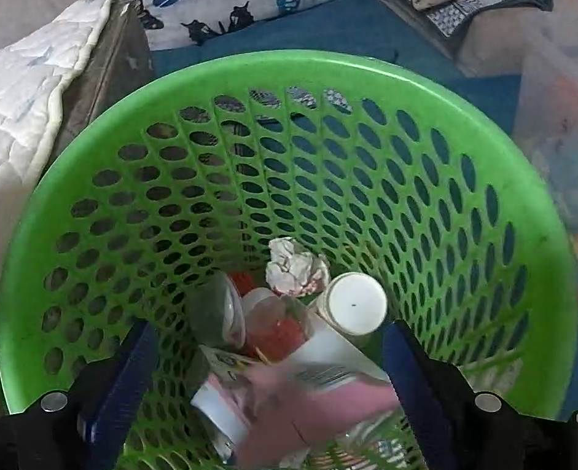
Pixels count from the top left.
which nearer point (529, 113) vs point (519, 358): Point (519, 358)
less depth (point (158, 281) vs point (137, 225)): Point (137, 225)
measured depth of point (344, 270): 36 cm
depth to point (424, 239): 25 cm
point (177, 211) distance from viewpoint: 27 cm
